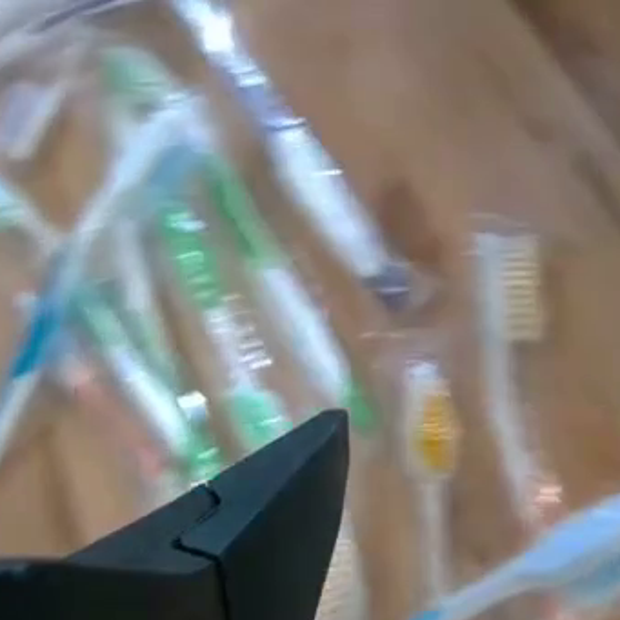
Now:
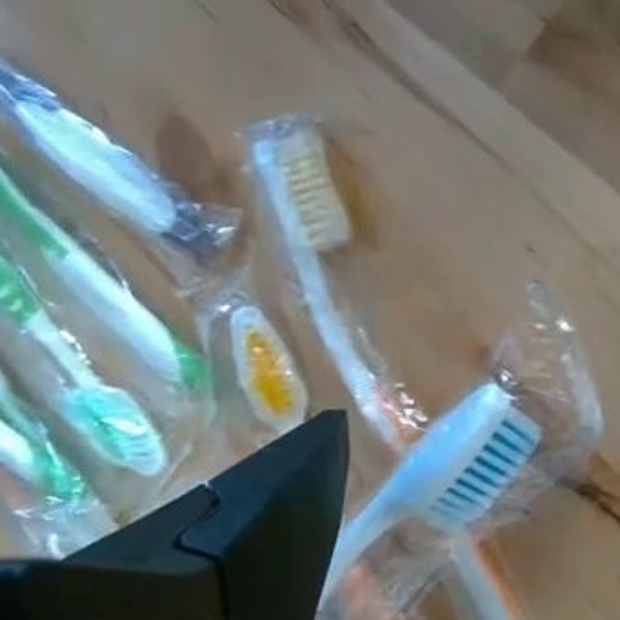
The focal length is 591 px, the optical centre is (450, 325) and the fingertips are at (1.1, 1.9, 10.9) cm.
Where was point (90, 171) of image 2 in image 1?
[317, 208]
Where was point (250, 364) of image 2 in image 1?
[418, 418]
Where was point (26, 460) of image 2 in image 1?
[172, 434]
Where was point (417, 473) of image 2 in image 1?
[549, 552]
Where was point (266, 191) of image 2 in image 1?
[477, 277]
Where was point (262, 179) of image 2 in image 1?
[477, 265]
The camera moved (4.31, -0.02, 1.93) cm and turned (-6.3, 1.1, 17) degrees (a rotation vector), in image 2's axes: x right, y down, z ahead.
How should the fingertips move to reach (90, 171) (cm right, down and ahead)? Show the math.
Match in image 1: (317, 208)
Lens distortion: small
With the camera's turn undone = (317, 208) rotated by (6.3, -1.1, -17) degrees = (263, 187)
Shift in x = 263 - 90 = 173 px
Pixels from centre = 263 - 450 = -187 px
Depth = (focal length * move right - pixels from centre * move ahead) / shift = (591 * 4.31 - (-187) * 1.93) / 173 = (2547.21 - (-360.91)) / 173 = 2908.12 / 173 = 16.8 cm
Right of the camera: about -10.4 cm
Down from the camera: about -4.4 cm
From the fingertips = (right, down, depth) - fingertips = (-10.4, -4.4, 16.8) - (1.1, 1.9, 10.9) = (-11.5, -6.3, 5.9) cm
Would the fingertips close on that exact spot? no
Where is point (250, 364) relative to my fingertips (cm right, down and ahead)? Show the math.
Match in image 1: (418, 418)
Lens distortion: small
With the camera's turn undone = (418, 418) rotated by (6.3, -1.1, -17) degrees = (426, 360)
Shift in x = 426 - 250 = 176 px
Pixels from centre = 426 - 450 = -24 px
Depth = (focal length * move right - pixels from centre * move ahead) / shift = (591 * 4.31 - (-24) * 1.93) / 176 = (2547.21 - (-46.32)) / 176 = 2593.53 / 176 = 14.7 cm
Right of the camera = (x - centre x) * depth / focal length = (250 - 450) * 14.7 / 591 = -5.0 cm
Down from the camera = (y - centre y) * depth / focal length = (364 - 325) * 14.7 / 591 = 1.0 cm
From the fingertips = (right, down, depth) - fingertips = (-5.0, 1.0, 14.7) - (1.1, 1.9, 10.9) = (-6.1, -0.9, 3.8) cm
Would the fingertips close on that exact spot? no
